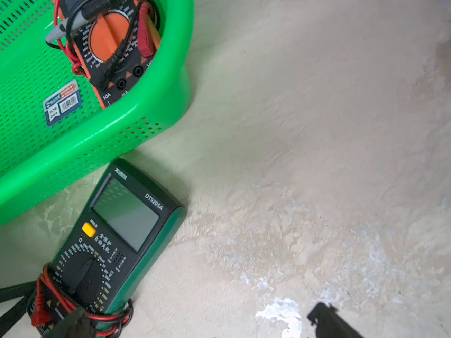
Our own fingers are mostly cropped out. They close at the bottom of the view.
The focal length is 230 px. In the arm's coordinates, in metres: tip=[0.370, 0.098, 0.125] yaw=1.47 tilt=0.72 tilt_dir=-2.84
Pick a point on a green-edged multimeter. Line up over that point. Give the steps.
Green-edged multimeter: pixel (132, 216)
Going straight down, the gripper lands at: (244, 279)
Error right in the image ≈ -0.089 m
Error up in the image ≈ 0.049 m
Image right, in the arm's axes = (cos(yaw), sin(yaw)) = (cos(1.47), sin(1.47)) = (0.101, 0.995)
Image up, in the arm's axes = (-sin(yaw), cos(yaw)) = (-0.995, 0.101)
Move = error right × image right + error up × image up = -0.089 × (0.101, 0.995) + 0.049 × (-0.995, 0.101) = (-0.058, -0.084) m
New position = tip + move = (0.370, 0.098) + (-0.058, -0.084) = (0.312, 0.014) m
Length of the move = √((-0.058)² + (-0.084)²) = 0.102 m
Already lined up (within 0.02 m)? 0.102 ≥ 0.02, so no
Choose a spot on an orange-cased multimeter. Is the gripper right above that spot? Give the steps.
Orange-cased multimeter: pixel (98, 39)
Going straight down, the gripper lands at: (244, 279)
Error right in the image ≈ -0.120 m
Error up in the image ≈ 0.202 m
Image right, in the arm's axes = (cos(yaw), sin(yaw)) = (cos(1.47), sin(1.47)) = (0.101, 0.995)
Image up, in the arm's axes = (-sin(yaw), cos(yaw)) = (-0.995, 0.101)
Move = error right × image right + error up × image up = -0.120 × (0.101, 0.995) + 0.202 × (-0.995, 0.101) = (-0.213, -0.099) m
New position = tip + move = (0.370, 0.098) + (-0.213, -0.099) = (0.157, -0.001) m
Length of the move = √((-0.213)² + (-0.099)²) = 0.235 m
Lined up (within 0.02 m)? 0.235 ≥ 0.02, so no
